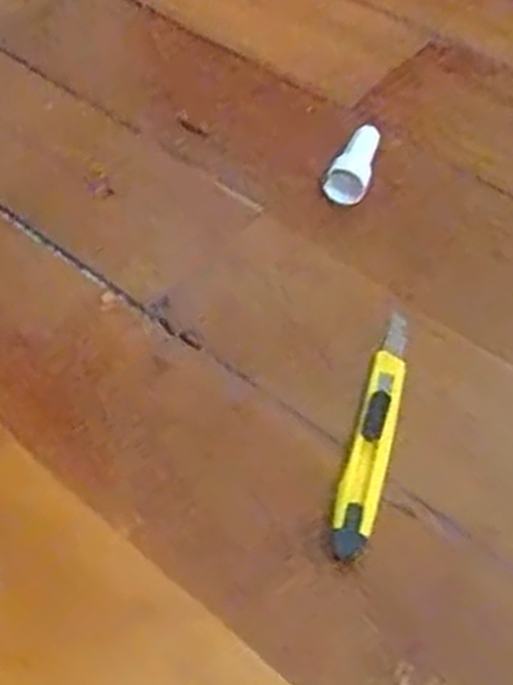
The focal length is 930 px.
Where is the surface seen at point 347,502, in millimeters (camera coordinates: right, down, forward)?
(36, 64, 378)

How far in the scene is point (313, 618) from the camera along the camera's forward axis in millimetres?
361

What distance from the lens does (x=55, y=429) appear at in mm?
406

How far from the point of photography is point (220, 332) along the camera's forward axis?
1.445 ft

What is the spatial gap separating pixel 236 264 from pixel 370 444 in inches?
4.93

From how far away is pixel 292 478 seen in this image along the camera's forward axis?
39.4 cm

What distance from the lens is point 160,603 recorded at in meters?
0.36

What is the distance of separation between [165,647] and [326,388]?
13.7 centimetres

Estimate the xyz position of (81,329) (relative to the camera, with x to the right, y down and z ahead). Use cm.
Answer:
(-8.5, -0.6, 44.1)

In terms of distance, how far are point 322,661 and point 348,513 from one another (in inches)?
2.25

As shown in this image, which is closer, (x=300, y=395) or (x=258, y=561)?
(x=258, y=561)

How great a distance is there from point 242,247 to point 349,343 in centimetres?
8.1

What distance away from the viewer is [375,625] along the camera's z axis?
1.185 ft

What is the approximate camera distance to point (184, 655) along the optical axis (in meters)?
0.35

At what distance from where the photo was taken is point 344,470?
1.277ft

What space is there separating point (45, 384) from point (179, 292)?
0.08 m

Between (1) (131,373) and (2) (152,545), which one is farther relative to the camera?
(1) (131,373)

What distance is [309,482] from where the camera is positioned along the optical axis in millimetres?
393

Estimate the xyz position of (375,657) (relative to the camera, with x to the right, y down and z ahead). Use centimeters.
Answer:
(4.4, 11.7, 35.4)

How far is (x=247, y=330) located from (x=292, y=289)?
0.112 ft

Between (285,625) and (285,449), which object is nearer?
(285,625)
